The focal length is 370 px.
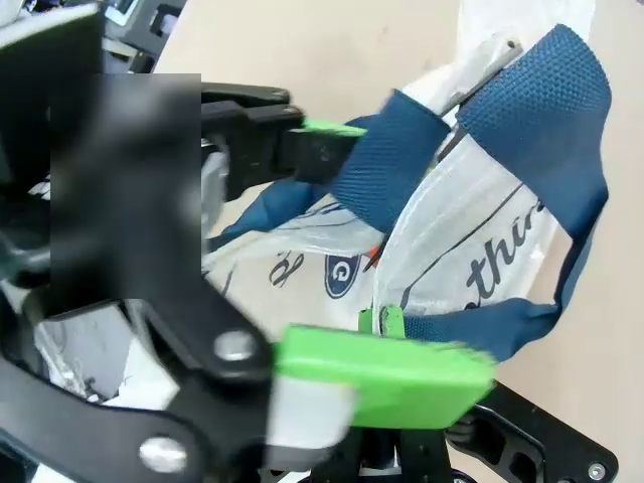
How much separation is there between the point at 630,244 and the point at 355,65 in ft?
1.100

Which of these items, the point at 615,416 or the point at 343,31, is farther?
the point at 343,31

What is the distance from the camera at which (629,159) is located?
261 millimetres

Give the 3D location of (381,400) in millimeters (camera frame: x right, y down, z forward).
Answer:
(12, 34, 75)

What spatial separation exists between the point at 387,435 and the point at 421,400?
0.019m

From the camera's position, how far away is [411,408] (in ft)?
0.254

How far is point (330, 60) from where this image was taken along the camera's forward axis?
1.204 ft

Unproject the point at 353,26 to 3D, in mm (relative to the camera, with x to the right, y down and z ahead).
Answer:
(30, -249, 357)

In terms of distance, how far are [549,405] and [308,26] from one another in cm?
48.8

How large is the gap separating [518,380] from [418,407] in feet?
0.959

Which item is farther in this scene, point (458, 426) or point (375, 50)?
point (375, 50)

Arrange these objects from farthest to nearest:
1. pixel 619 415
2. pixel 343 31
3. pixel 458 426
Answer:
1. pixel 343 31
2. pixel 619 415
3. pixel 458 426

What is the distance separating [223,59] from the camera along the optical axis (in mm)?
417

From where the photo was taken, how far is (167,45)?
0.456 m

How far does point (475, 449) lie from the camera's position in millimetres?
90

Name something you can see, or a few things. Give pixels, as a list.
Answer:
- blue handle [523,131]

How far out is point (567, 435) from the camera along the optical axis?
6.9cm

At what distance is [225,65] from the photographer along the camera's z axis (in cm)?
41.5
